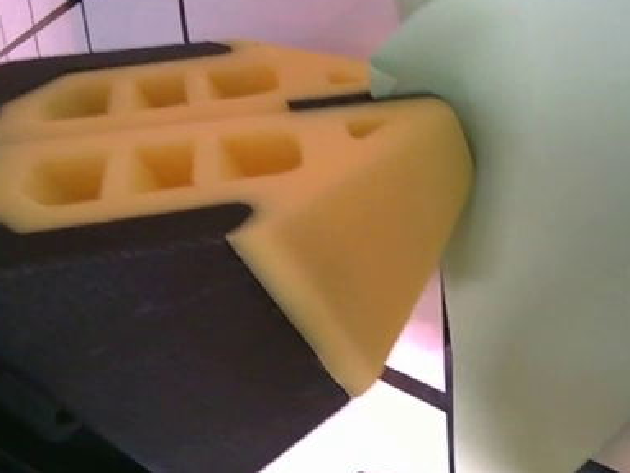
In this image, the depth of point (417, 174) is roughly 8.4 centimeters.
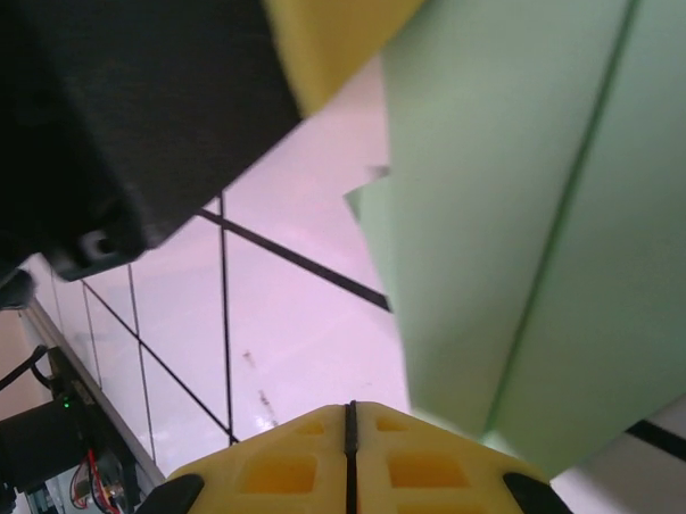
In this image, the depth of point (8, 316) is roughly 61.6 centimeters.
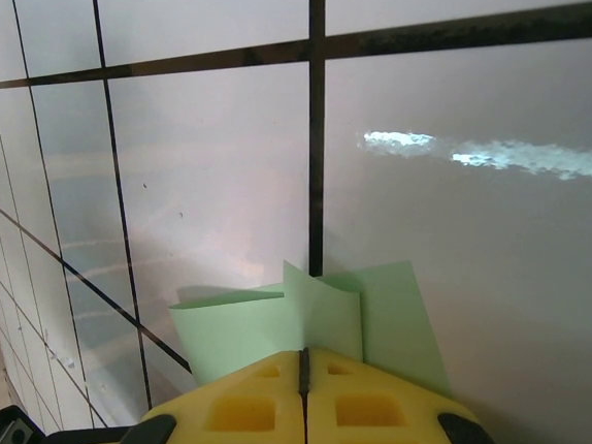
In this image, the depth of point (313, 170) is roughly 8.2 centimeters.
